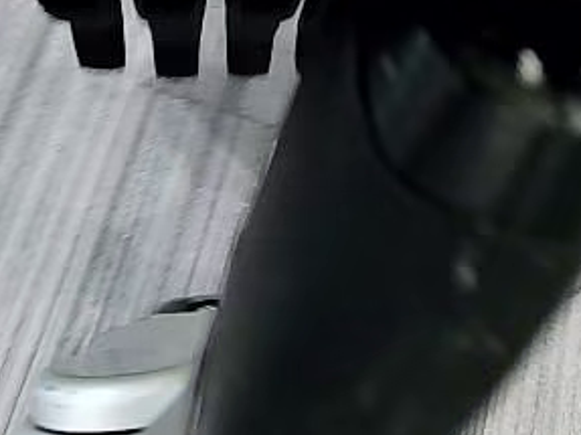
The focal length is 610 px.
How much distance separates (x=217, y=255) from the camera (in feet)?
2.05

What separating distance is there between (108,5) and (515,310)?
0.10m

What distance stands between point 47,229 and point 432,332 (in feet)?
1.97

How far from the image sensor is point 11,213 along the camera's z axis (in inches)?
23.39

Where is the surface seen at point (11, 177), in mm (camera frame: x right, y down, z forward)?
(-288, -40, 602)

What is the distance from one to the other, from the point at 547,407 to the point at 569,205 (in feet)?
2.21

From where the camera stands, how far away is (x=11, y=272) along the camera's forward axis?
0.58 meters

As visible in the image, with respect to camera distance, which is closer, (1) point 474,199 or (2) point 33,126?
(1) point 474,199

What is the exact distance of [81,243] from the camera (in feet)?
1.97

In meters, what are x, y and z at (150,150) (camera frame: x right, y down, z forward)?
(-0.149, -0.070, 0.634)

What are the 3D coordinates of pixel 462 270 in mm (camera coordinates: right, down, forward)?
(14, 4, 53)

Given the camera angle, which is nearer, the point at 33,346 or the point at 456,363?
the point at 456,363

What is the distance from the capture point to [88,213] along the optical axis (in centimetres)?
60.8

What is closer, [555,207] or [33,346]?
[555,207]

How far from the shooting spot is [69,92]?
63.2 cm

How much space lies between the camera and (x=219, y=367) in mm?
73

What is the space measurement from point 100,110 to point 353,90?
0.63 metres

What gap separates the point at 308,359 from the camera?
0.209ft

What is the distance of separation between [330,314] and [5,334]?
0.59m

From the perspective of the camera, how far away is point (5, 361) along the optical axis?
0.57 m

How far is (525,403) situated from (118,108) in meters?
0.51
